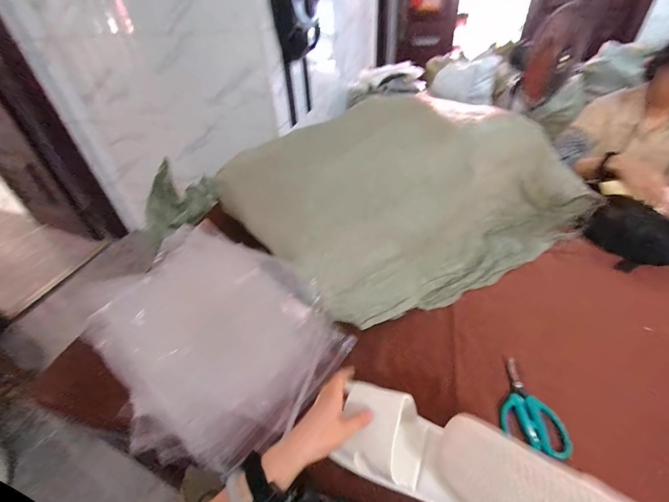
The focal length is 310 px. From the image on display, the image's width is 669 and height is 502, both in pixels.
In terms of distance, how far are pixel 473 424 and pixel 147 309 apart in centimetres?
56.4

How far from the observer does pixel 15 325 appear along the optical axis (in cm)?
175.8

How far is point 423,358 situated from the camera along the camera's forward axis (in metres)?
0.556

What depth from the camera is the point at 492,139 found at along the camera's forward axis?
0.712m

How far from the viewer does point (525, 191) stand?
834 mm

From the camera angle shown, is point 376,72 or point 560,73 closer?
point 560,73

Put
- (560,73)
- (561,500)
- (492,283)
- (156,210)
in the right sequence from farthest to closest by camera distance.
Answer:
(560,73), (156,210), (492,283), (561,500)

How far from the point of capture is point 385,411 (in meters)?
0.445

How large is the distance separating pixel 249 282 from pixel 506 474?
46.7cm

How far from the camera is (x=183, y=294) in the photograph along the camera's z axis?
1.952 feet

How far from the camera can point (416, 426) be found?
456 mm

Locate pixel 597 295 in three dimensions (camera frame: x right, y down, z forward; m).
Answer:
(0.550, 0.093, 0.644)

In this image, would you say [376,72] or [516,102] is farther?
[376,72]

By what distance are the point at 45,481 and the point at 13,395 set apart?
387 mm

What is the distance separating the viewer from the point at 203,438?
1.470 ft

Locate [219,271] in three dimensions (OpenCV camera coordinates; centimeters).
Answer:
(-22.7, 4.1, 60.9)

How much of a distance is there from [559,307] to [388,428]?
445 mm

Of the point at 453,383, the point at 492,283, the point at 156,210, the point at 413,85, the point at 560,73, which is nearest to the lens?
the point at 453,383

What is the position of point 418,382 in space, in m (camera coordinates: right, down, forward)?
(0.144, 0.225, 0.529)

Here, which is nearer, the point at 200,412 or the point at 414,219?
the point at 200,412

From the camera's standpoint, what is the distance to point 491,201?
739 millimetres

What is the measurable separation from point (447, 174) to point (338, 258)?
32.3cm

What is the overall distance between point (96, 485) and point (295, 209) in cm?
156.9
